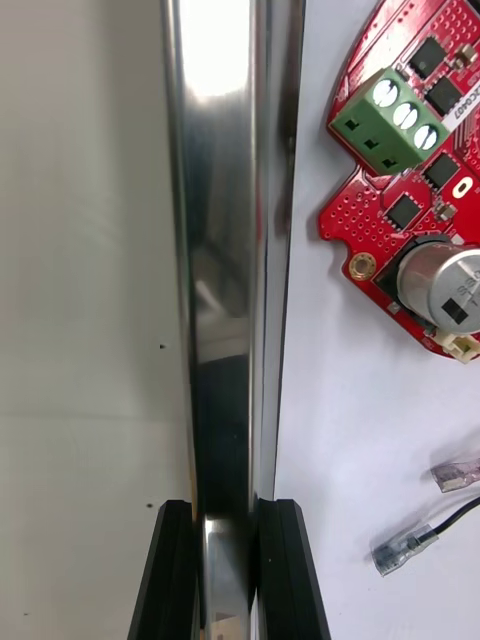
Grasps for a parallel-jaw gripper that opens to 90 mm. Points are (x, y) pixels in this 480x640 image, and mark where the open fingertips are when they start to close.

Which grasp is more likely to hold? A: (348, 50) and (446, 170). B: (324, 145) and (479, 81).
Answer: A

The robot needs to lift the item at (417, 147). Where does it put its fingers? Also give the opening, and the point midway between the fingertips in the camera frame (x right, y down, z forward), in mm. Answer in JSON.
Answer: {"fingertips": [[356, 30], [429, 194]], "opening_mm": 41, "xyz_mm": [38, -46, 90]}

